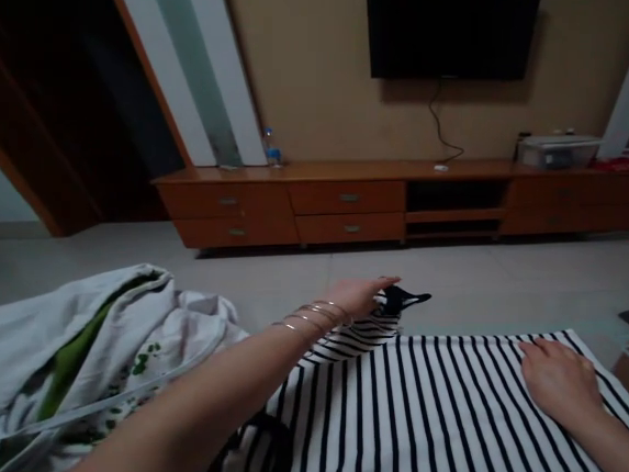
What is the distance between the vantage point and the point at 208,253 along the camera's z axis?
2.060m

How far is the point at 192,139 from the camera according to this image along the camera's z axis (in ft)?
6.379

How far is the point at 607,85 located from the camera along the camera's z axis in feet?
5.402

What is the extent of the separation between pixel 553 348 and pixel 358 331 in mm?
266

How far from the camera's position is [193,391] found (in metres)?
0.252

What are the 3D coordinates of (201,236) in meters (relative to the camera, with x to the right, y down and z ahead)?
(-0.515, 0.026, 1.897)

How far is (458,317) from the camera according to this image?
1616mm

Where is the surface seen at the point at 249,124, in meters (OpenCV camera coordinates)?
(-0.258, -0.655, 1.849)

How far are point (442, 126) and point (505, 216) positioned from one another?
0.714 m

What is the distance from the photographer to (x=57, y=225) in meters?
2.547

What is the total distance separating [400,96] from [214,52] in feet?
2.640

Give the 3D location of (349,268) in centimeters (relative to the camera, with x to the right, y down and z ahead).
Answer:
(19.1, 23.1, 183.9)

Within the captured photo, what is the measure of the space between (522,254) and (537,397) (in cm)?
165.4

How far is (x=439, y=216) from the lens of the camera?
1593 mm

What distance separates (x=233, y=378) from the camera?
0.897 feet

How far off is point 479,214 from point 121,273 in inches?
57.74

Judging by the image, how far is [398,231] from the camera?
5.533 feet

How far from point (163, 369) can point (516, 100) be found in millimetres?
2112
